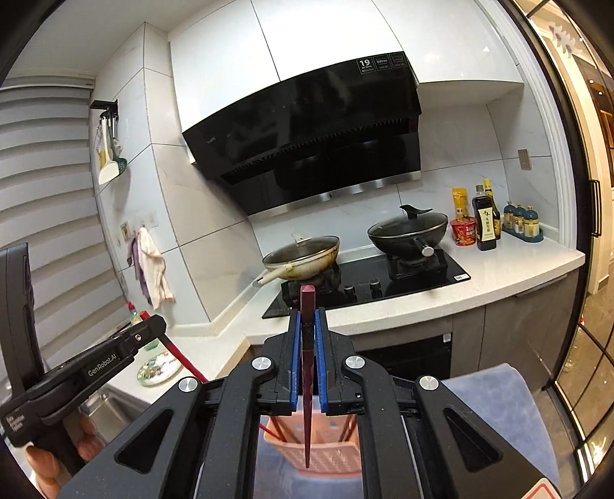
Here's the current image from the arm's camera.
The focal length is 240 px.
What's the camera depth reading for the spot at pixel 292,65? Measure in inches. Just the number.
25.0
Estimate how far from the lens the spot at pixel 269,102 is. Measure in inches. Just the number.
27.7
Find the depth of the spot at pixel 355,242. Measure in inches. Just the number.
47.4
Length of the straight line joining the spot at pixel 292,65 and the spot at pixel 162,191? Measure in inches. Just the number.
25.2
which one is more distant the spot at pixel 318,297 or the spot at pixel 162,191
spot at pixel 318,297
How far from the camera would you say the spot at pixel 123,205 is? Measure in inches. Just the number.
29.7
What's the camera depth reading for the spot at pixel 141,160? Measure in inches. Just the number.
26.4
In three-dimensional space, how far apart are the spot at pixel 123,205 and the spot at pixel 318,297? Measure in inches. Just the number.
35.5
